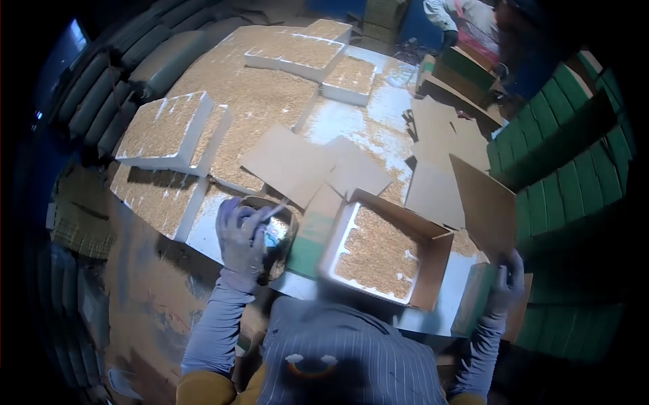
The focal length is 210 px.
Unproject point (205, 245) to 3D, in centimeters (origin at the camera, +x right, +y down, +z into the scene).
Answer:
(-39.5, 12.1, 58.3)

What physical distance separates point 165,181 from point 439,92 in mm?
1152

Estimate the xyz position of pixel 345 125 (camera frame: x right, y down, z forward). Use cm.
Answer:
(6.9, -31.1, 72.9)

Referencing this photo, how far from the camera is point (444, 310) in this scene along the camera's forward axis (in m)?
0.56

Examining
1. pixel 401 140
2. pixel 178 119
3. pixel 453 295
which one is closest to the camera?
pixel 178 119

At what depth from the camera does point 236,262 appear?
0.30 metres

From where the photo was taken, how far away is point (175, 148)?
43.1 centimetres

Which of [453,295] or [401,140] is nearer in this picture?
[453,295]

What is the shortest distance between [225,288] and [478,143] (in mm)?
1020

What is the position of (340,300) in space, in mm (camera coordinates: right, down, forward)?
(38, 245, 514)

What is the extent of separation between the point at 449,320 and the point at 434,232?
0.35 m

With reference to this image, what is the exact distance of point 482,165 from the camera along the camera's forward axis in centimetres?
70.7

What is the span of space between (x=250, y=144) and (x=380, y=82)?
65.3cm

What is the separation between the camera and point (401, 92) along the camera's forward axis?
2.655 ft

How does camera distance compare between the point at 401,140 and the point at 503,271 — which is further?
the point at 401,140

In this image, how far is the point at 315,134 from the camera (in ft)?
2.32

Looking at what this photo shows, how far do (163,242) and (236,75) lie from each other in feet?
4.49

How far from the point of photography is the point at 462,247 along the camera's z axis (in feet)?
2.05

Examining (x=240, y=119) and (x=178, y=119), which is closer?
(x=178, y=119)

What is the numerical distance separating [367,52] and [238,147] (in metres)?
0.89

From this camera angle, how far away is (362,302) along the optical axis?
1.709 feet

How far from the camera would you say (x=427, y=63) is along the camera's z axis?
2.321 ft

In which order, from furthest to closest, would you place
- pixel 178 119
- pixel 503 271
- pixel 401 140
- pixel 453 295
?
pixel 401 140 > pixel 453 295 > pixel 178 119 > pixel 503 271
